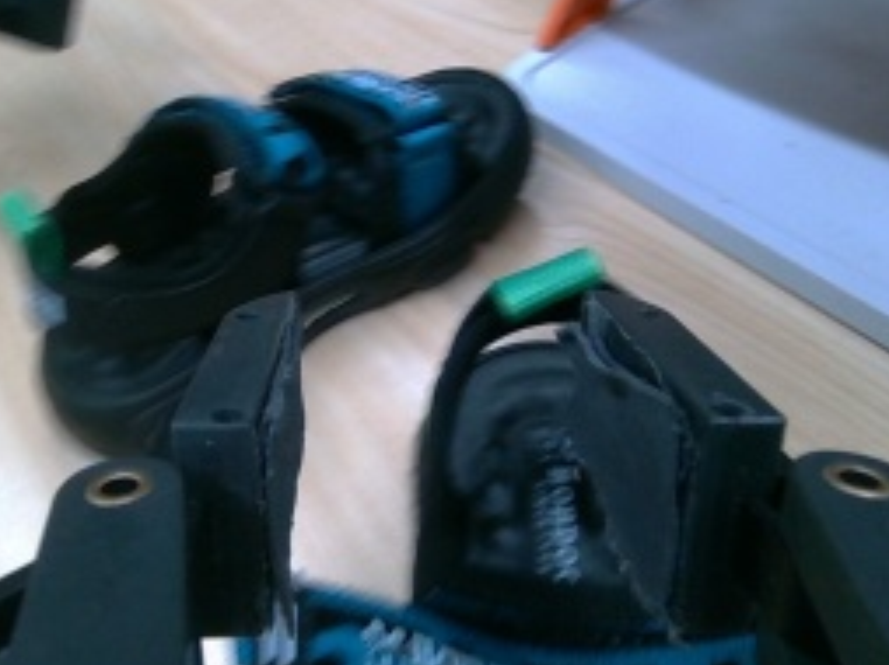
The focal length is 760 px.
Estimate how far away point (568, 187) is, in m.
0.284
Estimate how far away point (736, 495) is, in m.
0.073
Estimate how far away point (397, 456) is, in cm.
22.9
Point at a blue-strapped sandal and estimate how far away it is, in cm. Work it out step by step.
Position in the image: (397, 145)
Opposite edges: (198, 100), (328, 324)
Apparent span = sqrt((328 - 198)^2 + (324 - 100)^2) = 259 px
Actual span ≈ 8.2 cm
Depth = focal length * actual span / apparent span = 760 * 8.2 / 259 = 24.1 cm
